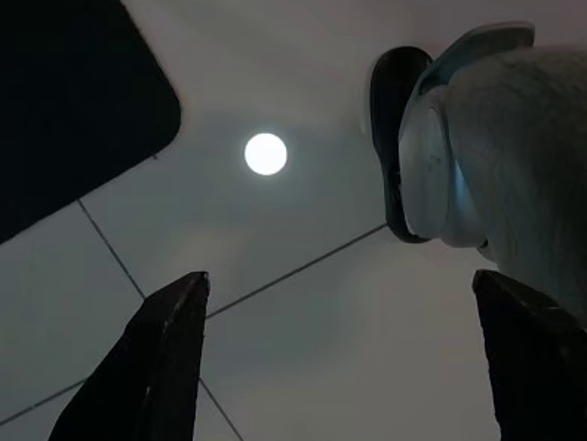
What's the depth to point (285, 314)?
~65.8 centimetres

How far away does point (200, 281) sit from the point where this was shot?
~11.0 centimetres

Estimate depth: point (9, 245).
~64.0 centimetres

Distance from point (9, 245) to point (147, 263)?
~15.1 centimetres

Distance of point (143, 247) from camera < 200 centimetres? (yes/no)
yes

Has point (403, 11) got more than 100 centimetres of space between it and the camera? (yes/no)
no

